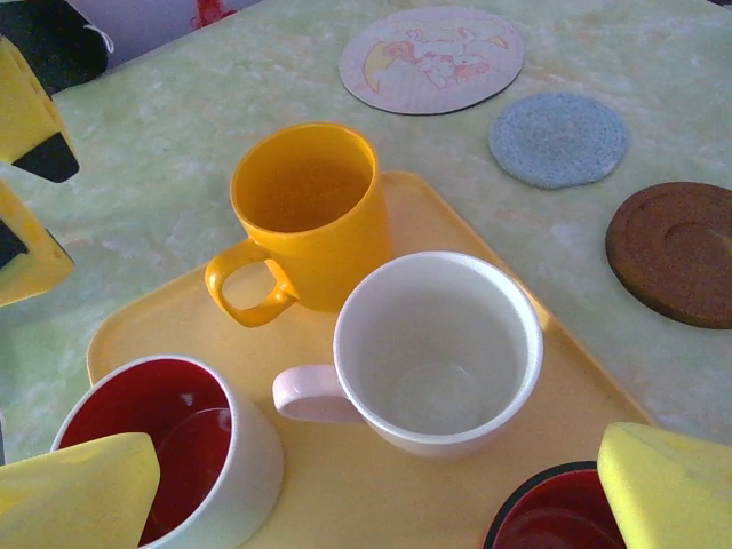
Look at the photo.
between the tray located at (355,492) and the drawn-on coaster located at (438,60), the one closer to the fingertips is the tray.
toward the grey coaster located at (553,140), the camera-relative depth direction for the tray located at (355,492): farther
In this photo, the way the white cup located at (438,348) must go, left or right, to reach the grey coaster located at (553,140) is right.
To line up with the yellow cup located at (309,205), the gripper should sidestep left.
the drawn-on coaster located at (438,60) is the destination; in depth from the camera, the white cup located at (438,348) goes farther
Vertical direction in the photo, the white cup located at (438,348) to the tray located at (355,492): down.
